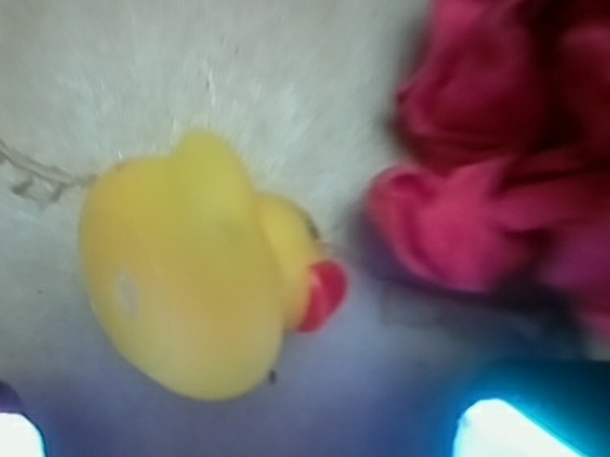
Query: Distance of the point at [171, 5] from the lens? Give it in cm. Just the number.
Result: 8.0
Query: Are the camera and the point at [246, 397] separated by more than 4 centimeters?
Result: Yes.
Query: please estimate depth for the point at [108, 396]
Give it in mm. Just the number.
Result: 75
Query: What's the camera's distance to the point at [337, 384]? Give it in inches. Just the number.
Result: 3.2
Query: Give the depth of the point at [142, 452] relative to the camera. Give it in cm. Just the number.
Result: 7.6
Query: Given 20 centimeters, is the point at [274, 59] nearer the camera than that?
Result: Yes.
